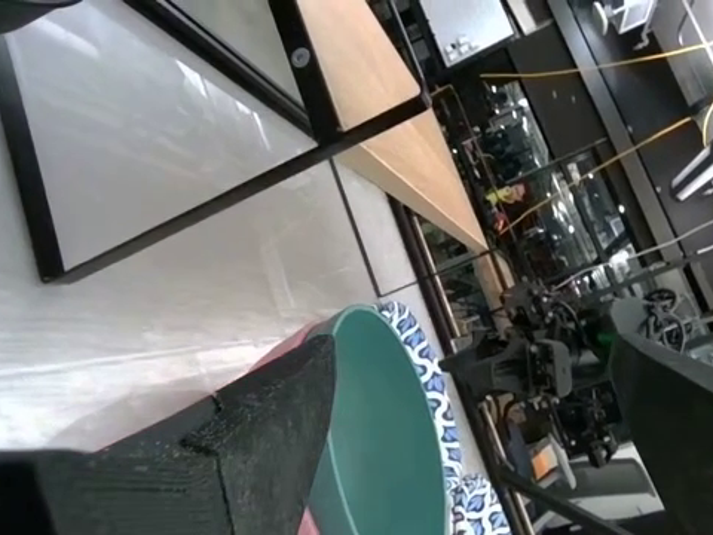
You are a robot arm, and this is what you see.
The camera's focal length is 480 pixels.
### In the end effector's frame, what displacement reaches the teal bowl at (395, 424)? Answer in meters. Answer in a sentence.
The move that takes the tool tip to the teal bowl at (395, 424), in its own frame, is 0.032 meters left, 0.133 meters down and 0.149 meters forward.

